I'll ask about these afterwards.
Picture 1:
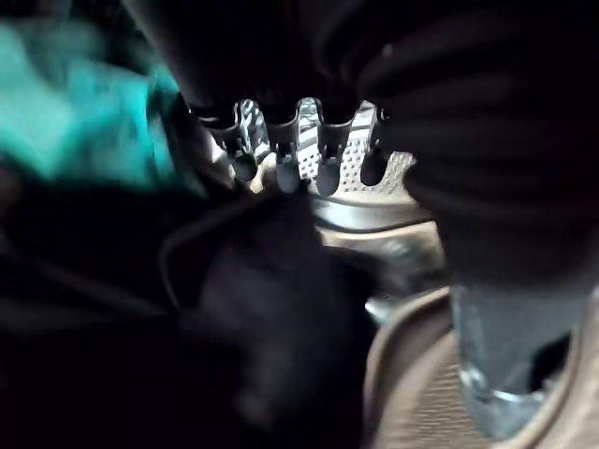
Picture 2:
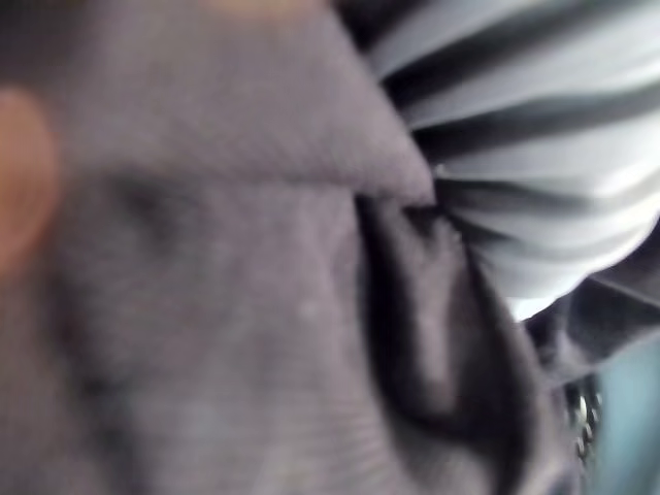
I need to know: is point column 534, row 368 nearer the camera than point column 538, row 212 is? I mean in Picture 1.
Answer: no
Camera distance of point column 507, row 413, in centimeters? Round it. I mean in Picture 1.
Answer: around 11 cm
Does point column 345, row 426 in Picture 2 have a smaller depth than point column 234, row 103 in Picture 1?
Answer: yes
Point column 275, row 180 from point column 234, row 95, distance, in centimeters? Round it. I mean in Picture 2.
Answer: around 2 cm
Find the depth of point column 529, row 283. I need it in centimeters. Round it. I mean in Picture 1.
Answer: around 7 cm
